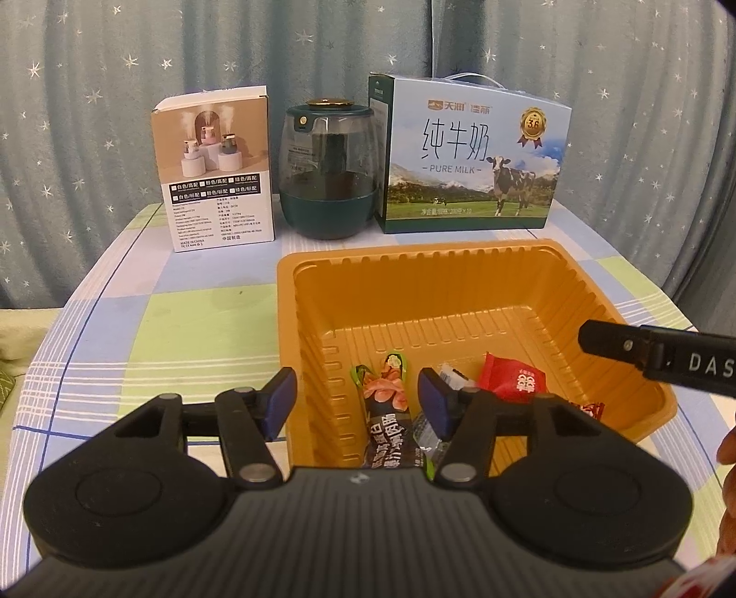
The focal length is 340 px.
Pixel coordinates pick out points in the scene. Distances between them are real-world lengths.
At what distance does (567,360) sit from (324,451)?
23.5 cm

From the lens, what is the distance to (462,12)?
1.460 ft

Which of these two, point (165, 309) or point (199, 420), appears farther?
point (165, 309)

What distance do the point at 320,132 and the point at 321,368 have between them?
0.248 meters

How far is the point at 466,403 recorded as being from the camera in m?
0.096

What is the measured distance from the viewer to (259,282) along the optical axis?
350 millimetres

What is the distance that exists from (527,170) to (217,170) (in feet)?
1.328

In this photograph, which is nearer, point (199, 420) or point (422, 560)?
point (422, 560)

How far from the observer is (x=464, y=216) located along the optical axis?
449 mm

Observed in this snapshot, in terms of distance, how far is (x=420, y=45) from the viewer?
423mm

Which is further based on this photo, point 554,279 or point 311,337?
point 554,279

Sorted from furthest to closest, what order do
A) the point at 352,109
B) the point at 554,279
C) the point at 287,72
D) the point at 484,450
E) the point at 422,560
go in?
1. the point at 287,72
2. the point at 352,109
3. the point at 554,279
4. the point at 484,450
5. the point at 422,560

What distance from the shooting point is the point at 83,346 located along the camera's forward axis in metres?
0.257

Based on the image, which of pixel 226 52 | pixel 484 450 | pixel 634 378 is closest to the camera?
pixel 484 450

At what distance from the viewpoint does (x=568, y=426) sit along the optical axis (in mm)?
75

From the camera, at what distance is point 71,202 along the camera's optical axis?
1.659ft

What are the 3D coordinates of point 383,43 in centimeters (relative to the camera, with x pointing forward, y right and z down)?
(41.4, 3.7, -37.0)

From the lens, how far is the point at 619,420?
0.669 ft

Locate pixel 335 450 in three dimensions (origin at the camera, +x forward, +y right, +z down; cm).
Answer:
(19.9, -1.5, 10.0)

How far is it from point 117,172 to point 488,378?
689mm

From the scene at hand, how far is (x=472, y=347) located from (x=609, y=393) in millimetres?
133

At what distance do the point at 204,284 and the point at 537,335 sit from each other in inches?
13.54

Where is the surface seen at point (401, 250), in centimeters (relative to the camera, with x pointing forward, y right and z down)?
(27.6, 3.5, -3.3)
